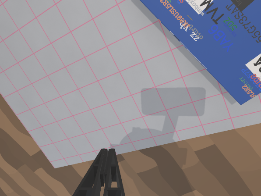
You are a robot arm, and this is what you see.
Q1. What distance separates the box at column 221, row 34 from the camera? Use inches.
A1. 6.7 in

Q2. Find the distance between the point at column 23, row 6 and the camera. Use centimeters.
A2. 23.9 cm

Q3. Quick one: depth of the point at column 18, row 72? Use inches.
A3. 11.2 in

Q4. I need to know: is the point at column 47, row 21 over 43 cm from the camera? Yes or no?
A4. no

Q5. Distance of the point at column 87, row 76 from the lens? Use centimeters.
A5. 25.7 cm

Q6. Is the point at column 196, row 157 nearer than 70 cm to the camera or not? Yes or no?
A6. yes

